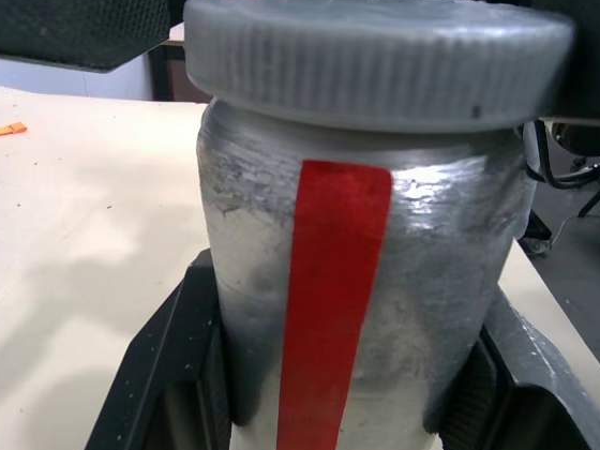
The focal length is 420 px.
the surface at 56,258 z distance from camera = 297 millimetres.
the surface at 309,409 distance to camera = 64 millimetres.
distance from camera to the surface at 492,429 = 61 millimetres.
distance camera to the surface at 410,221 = 53 millimetres.
